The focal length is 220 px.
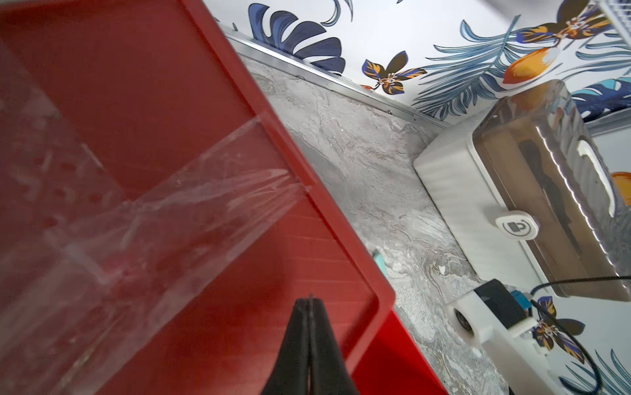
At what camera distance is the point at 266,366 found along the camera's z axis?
0.326ft

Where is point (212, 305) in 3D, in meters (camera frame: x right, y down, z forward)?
(-0.042, 0.047, 0.095)

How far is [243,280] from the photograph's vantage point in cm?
10.2

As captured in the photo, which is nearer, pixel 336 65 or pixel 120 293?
pixel 120 293

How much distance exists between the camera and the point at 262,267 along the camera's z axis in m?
0.11

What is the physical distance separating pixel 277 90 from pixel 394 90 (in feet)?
0.92

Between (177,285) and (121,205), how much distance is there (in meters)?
0.04

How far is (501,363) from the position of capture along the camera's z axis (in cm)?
19.7

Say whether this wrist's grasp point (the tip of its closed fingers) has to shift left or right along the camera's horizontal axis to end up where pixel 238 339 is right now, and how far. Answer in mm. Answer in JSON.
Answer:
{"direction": "left", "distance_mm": 32}

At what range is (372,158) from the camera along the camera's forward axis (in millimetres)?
451

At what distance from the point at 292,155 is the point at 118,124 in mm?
76

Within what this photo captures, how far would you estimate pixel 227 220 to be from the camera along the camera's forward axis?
10.4 centimetres

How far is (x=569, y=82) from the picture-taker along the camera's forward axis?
0.45 metres

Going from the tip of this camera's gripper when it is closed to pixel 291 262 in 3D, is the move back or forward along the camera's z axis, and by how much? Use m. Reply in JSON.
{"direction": "forward", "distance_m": 0.017}

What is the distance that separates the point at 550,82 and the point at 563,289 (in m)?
0.34

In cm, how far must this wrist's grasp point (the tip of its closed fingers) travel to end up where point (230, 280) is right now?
3.8

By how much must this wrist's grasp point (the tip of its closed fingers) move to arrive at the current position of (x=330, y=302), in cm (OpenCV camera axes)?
(1.1, 0.7, 2.2)

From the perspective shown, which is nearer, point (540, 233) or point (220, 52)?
point (220, 52)

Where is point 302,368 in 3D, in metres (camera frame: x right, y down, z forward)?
(-0.002, 0.046, 0.060)

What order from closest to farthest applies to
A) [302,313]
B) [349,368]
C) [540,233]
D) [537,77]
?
[302,313] → [349,368] → [540,233] → [537,77]

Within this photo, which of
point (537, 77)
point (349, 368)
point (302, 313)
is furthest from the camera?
point (537, 77)

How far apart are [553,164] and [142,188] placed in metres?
0.48

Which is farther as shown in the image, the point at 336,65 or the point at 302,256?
the point at 336,65

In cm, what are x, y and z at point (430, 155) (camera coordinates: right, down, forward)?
(24.6, -6.0, 45.4)

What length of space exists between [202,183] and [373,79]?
18.49 inches

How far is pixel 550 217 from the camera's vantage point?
350mm

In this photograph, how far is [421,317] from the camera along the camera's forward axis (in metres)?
0.42
